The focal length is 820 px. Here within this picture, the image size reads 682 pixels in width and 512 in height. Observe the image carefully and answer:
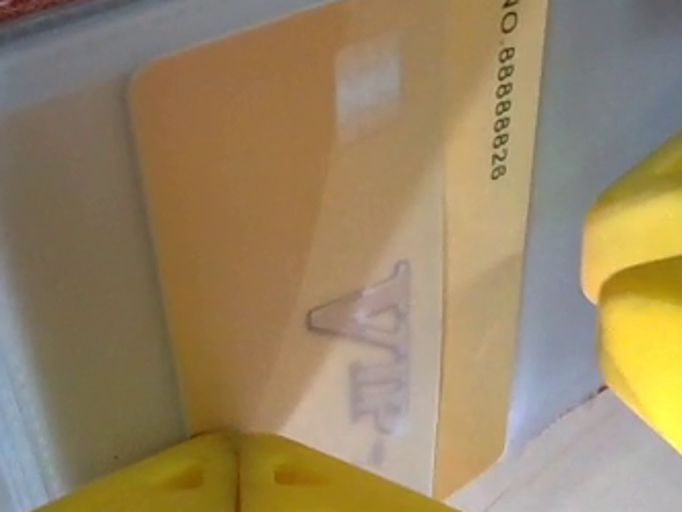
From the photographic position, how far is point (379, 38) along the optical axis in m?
0.084

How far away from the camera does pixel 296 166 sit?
8.4 cm

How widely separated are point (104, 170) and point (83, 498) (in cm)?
3.1

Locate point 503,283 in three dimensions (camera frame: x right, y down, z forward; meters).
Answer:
(0.023, 0.004, 0.122)

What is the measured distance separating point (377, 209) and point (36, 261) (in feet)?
0.137

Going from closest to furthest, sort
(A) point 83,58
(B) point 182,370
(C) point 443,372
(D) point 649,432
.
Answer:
1. (A) point 83,58
2. (B) point 182,370
3. (C) point 443,372
4. (D) point 649,432

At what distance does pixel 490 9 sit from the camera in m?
0.094

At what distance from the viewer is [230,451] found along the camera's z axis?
0.086 metres

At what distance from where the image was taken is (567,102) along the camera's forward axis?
4.61 inches

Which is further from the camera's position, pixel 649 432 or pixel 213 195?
pixel 649 432

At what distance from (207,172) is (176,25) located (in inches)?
0.57

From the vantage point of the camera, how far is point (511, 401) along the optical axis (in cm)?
14.0

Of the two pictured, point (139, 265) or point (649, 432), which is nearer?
point (139, 265)

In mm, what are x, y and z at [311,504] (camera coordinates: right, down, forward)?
(-3, 22, 76)

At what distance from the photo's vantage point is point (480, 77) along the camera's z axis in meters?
0.098

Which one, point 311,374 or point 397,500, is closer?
point 397,500

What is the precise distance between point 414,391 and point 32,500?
0.055 m

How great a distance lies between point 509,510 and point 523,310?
0.225ft

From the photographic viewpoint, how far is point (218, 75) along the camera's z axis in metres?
0.072

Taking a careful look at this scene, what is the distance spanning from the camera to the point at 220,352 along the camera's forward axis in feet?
0.287

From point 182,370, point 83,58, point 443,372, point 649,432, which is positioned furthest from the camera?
point 649,432

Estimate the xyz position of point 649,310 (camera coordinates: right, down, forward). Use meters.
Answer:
(0.032, 0.005, 0.092)
